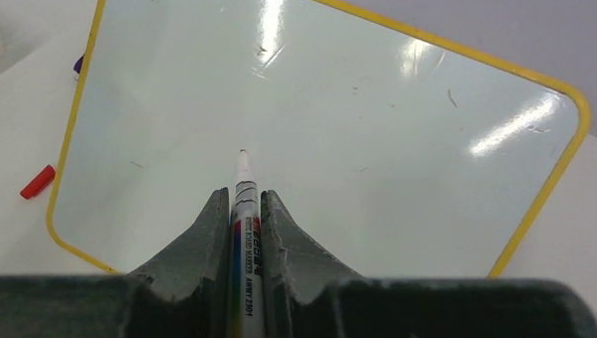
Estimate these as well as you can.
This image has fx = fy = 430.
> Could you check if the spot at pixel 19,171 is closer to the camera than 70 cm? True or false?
true
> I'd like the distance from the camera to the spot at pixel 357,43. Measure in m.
About 0.293 m from the camera.
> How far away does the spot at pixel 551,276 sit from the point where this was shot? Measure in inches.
Its depth is about 19.8 in.
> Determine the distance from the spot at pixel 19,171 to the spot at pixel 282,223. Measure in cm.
Roughly 44.1 cm.
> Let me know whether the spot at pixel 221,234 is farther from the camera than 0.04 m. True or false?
true
